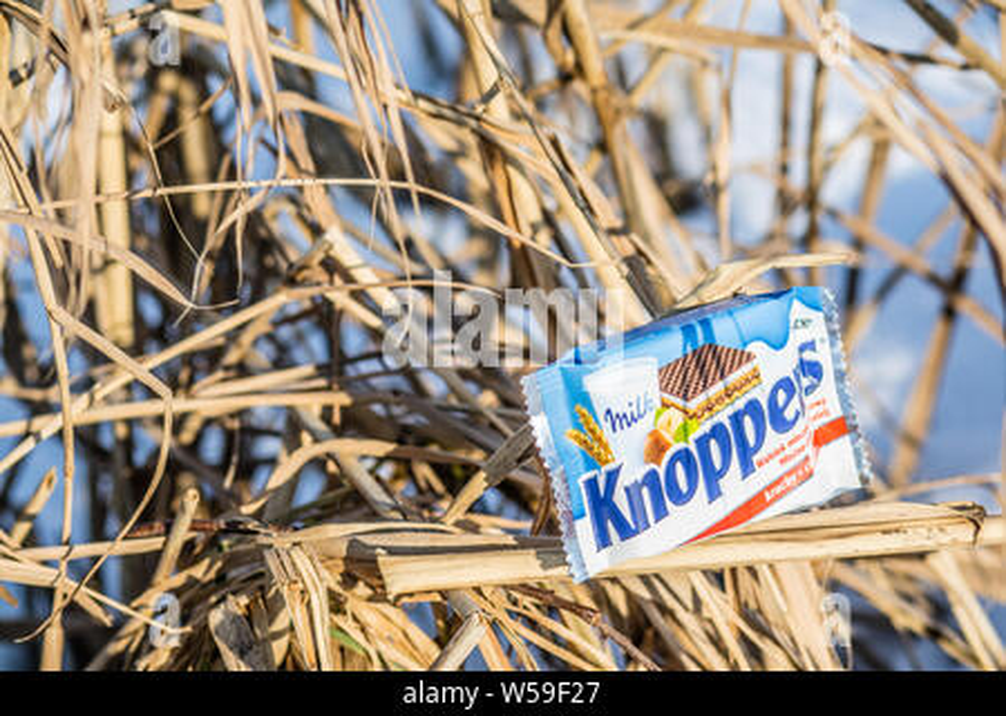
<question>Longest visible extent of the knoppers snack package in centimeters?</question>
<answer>About 9.2 cm.</answer>
